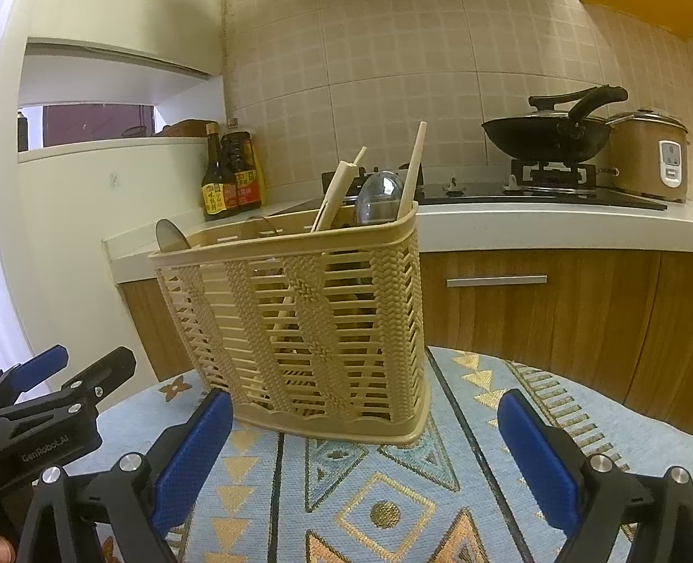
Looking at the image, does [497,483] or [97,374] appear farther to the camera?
[497,483]

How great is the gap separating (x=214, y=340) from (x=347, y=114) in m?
0.89

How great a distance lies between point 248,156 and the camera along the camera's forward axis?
0.91m

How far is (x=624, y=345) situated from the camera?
0.40 meters

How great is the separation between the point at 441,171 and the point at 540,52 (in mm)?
535

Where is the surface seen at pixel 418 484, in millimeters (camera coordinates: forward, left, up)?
(165, -42, -120)

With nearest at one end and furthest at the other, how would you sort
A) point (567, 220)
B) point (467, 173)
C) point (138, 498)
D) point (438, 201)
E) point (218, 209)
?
point (138, 498)
point (567, 220)
point (438, 201)
point (218, 209)
point (467, 173)

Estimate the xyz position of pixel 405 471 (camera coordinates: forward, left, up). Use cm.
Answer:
(17.6, -3.5, -11.6)

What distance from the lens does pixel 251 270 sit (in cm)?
17.6

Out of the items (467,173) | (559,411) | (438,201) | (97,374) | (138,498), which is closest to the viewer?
(138,498)

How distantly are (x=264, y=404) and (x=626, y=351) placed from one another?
0.57 m

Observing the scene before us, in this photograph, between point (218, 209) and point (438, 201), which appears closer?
point (438, 201)

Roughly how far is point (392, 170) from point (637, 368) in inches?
32.29

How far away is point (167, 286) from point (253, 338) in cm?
8.0

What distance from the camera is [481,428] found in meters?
0.20

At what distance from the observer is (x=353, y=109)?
89.7cm

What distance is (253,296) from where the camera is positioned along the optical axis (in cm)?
18.3

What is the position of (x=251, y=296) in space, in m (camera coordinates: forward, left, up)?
(0.184, 0.055, -0.008)

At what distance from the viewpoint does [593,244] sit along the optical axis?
0.35 meters

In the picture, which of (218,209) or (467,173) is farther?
(467,173)

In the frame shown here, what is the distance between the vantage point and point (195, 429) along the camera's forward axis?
7.9cm

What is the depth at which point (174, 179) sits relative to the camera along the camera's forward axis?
0.74 m

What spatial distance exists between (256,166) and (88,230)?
550mm
